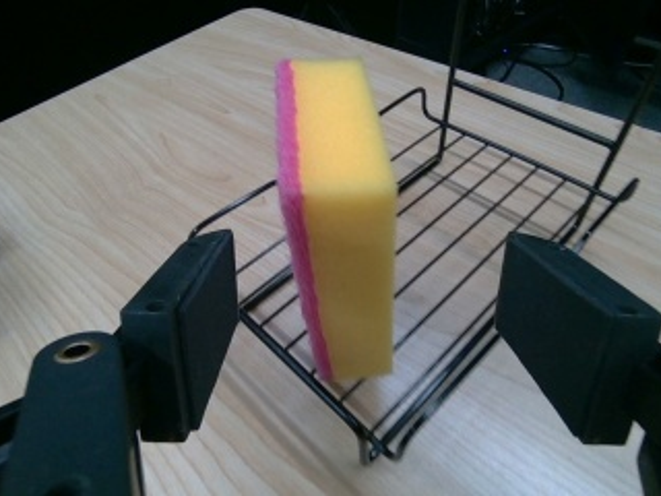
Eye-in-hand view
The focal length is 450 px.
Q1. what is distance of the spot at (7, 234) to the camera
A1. 324 mm, roughly.

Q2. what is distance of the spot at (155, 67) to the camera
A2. 478 mm, roughly.

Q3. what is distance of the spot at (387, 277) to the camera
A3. 135 mm, roughly.

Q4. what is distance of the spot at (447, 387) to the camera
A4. 218 mm, roughly.

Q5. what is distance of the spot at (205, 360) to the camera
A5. 81 mm, roughly.

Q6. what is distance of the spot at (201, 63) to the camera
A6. 474 mm, roughly.

